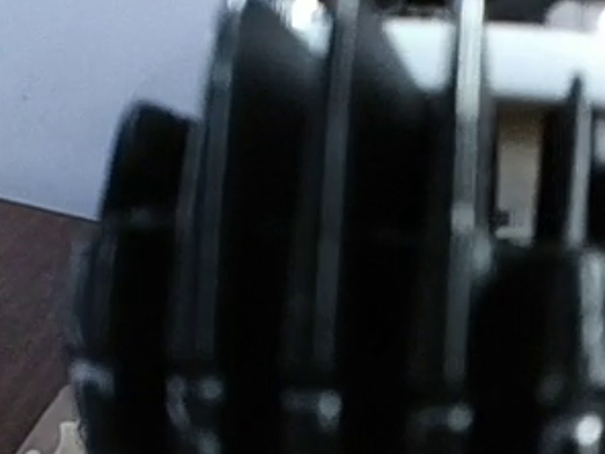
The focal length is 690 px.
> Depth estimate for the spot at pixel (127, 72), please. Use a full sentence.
The distance from the camera to the spot at pixel (127, 72) is 65.9 cm.
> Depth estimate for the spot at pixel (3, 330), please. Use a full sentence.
The distance from the camera to the spot at pixel (3, 330) is 50.6 cm.
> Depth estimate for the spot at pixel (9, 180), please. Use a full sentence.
The distance from the camera to the spot at pixel (9, 180) is 75.3 cm.
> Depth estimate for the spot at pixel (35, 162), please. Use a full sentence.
The distance from the camera to the spot at pixel (35, 162) is 73.3 cm.
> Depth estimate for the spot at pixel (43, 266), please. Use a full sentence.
The distance from the camera to the spot at pixel (43, 266) is 58.4 cm.
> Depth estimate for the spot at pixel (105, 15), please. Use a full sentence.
The distance from the camera to the spot at pixel (105, 15) is 63.8 cm.
